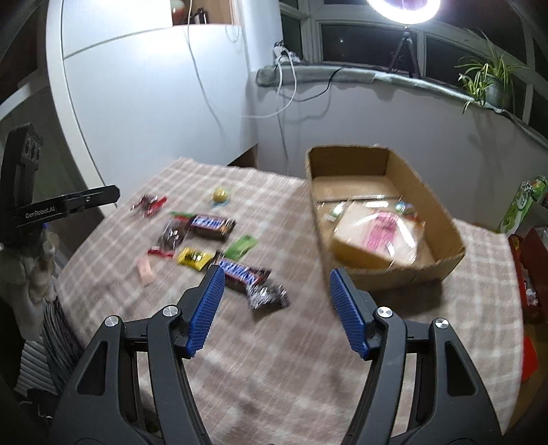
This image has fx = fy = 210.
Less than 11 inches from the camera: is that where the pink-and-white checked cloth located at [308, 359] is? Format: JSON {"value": true}
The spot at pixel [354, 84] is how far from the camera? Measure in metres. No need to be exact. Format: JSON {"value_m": 0.53}
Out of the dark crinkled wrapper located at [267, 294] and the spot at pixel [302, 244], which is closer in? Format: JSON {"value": "dark crinkled wrapper located at [267, 294]"}
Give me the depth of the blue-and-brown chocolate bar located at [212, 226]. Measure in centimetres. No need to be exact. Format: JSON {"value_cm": 29}
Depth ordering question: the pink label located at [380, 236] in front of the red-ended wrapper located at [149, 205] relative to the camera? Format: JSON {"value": true}
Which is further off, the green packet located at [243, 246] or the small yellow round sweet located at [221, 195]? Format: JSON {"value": "small yellow round sweet"}
